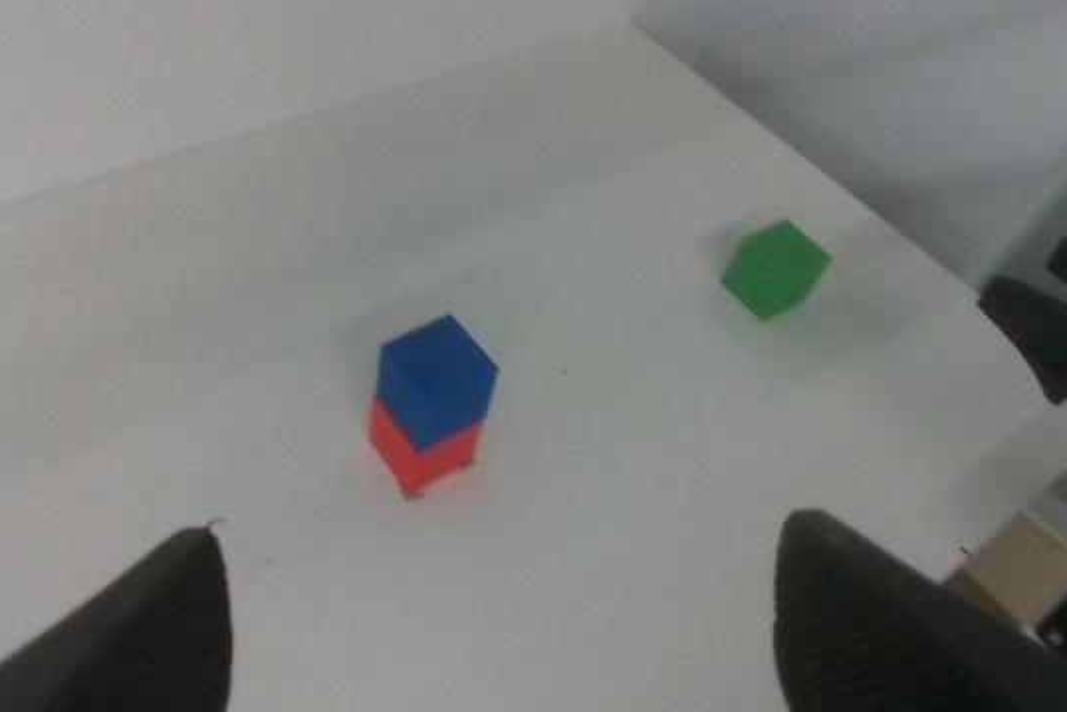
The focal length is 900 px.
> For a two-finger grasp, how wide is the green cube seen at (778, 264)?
6.6 cm
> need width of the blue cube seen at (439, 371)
6.9 cm
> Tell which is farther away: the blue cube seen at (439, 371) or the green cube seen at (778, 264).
the green cube
